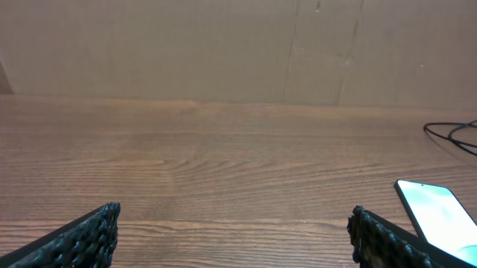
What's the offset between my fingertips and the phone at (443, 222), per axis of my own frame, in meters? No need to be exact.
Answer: 0.26 to the right / 0.16 down / 0.15 forward
